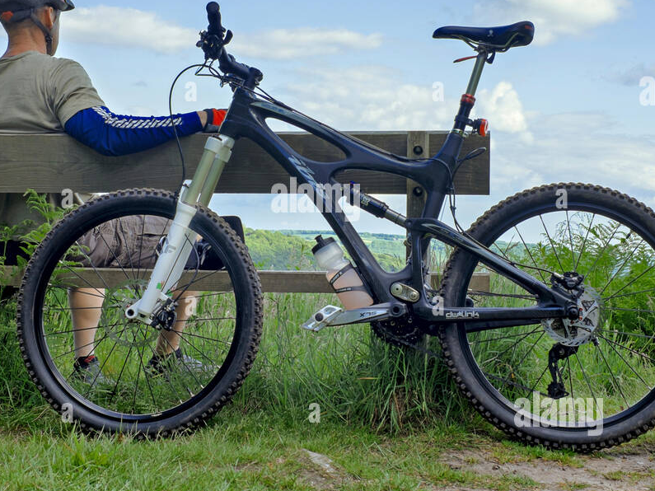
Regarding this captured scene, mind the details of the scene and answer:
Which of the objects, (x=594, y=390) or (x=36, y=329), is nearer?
(x=36, y=329)

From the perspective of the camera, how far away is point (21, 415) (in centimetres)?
397

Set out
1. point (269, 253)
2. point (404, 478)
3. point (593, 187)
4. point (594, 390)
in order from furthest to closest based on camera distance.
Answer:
point (269, 253)
point (594, 390)
point (593, 187)
point (404, 478)

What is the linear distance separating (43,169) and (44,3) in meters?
0.99

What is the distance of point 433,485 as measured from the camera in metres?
3.26

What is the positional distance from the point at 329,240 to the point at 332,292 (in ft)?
0.85

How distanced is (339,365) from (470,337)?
0.66 m

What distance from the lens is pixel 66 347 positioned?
445 cm

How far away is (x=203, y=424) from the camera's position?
3752 mm

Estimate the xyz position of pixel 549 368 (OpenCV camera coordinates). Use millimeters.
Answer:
(1023, 569, 3868)

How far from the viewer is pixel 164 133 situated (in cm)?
407

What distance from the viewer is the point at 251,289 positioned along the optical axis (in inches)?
147

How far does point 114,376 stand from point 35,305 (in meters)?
0.56

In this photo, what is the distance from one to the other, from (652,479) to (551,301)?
85 cm

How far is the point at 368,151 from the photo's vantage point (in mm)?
3943

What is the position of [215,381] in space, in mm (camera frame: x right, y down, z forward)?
(-505, 614, 3753)

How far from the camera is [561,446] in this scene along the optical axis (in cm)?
379

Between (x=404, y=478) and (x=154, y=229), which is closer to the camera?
(x=404, y=478)

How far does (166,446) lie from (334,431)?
2.59ft

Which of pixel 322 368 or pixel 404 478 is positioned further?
pixel 322 368

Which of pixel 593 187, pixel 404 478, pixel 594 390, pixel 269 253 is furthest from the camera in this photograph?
pixel 269 253

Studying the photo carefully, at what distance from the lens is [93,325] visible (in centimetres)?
431

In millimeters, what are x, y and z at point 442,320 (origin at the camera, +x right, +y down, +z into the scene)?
(519, 338, 3792)
